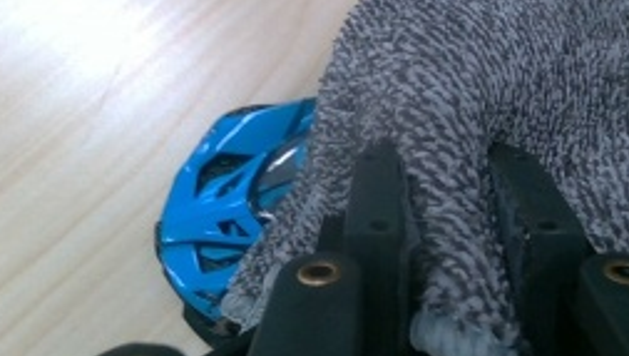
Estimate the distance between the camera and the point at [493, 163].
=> 89 mm
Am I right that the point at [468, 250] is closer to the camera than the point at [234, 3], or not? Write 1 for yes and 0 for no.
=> 1
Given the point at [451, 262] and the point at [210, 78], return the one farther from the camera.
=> The point at [210, 78]
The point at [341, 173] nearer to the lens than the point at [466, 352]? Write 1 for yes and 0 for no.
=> 0
